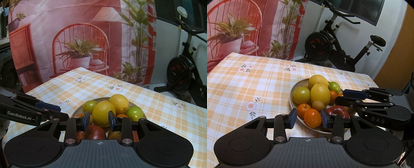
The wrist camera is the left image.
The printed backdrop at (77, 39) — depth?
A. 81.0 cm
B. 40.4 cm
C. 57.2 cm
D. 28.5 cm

C

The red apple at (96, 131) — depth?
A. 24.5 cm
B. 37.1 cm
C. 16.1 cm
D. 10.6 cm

C

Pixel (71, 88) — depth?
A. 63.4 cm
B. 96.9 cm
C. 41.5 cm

C

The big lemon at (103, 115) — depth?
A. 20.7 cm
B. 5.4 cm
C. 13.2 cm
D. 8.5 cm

A

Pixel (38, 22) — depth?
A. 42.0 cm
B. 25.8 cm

A

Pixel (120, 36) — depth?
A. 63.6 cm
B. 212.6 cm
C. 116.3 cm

A

